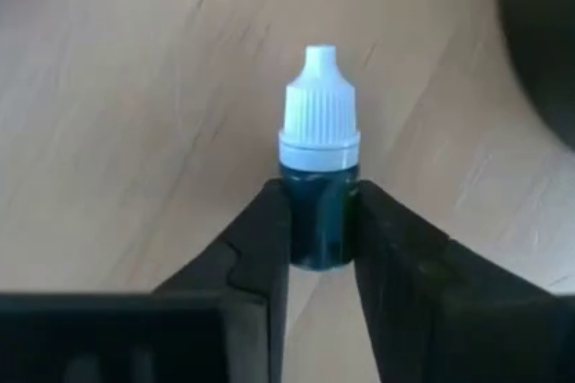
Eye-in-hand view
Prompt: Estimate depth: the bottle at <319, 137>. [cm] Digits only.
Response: 9.4

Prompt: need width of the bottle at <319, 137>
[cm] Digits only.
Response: 1.7

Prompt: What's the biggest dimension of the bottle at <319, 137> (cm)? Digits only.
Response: 4.8

